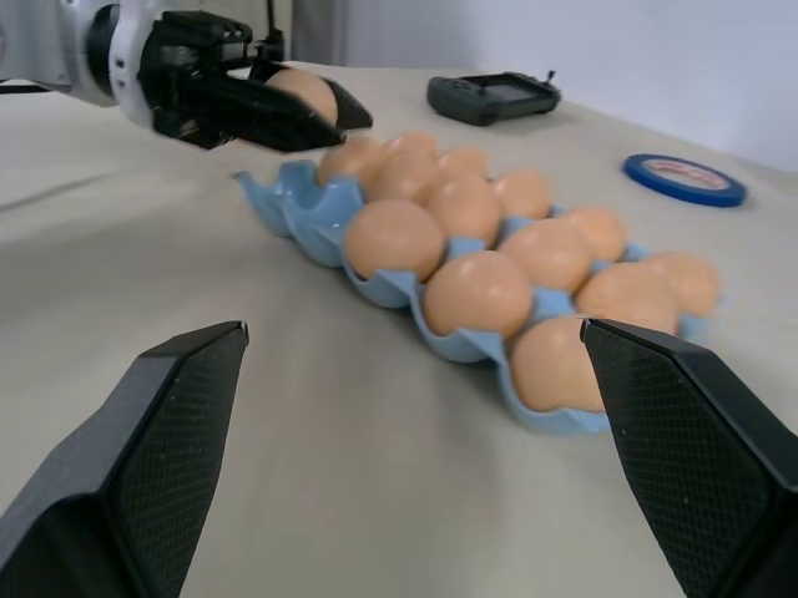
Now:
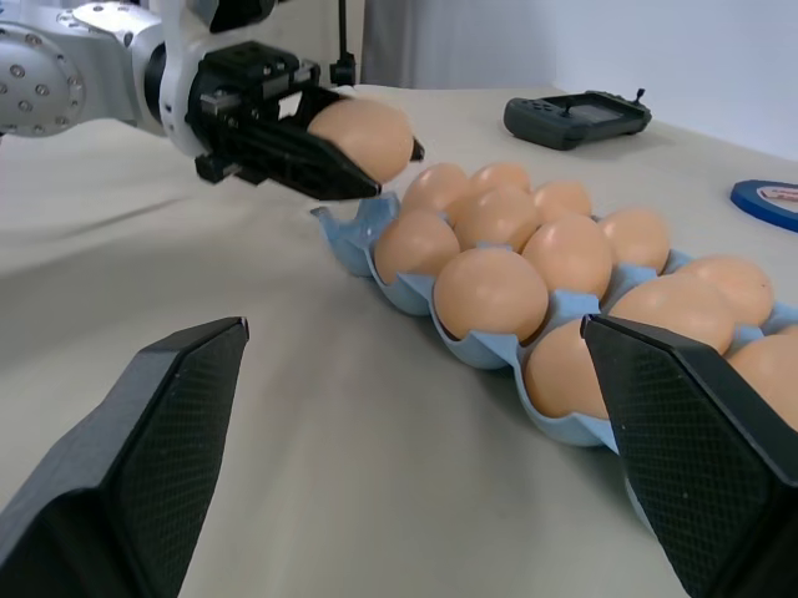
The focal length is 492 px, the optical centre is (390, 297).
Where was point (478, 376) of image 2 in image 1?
[387, 314]
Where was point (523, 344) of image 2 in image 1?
[422, 282]
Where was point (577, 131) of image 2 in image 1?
[493, 108]
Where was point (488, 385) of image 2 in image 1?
[396, 321]
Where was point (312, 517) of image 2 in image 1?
[239, 423]
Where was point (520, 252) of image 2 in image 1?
[422, 206]
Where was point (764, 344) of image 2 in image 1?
[611, 273]
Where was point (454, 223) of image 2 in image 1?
[365, 185]
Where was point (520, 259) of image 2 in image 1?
[421, 211]
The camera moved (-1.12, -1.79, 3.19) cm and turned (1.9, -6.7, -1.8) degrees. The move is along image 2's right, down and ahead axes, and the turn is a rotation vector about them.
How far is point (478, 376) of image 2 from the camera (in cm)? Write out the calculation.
Same point in image 1: (387, 314)
Lens distortion: small
With the camera's turn undone = (387, 314) rotated by (-1.9, 6.7, 1.8) degrees = (444, 331)
Parallax in y = 331 − 376 = -45 px
Pixels from centre = 331 − 297 = 34 px
Depth = (focal length × move down − pixels from centre × move ahead) ÷ parallax = (492 × (-1.79) − 34 × 3.19) ÷ (-45) = (-880.68 − 108.46) ÷ (-45) = -989.14 ÷ (-45) = 22.0 cm
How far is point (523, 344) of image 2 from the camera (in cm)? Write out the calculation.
Same point in image 1: (422, 282)
Lens distortion: small
With the camera's turn undone = (422, 282) rotated by (-1.9, 6.7, 1.8) degrees = (481, 300)
Parallax in y = 300 − 344 = -44 px
Pixels from centre = 300 − 297 = 3 px
Depth = (focal length × move down − pixels from centre × move ahead) ÷ parallax = (492 × (-1.79) − 3 × 3.19) ÷ (-44) = (-880.68 − 9.57) ÷ (-44) = -890.25 ÷ (-44) = 20.2 cm
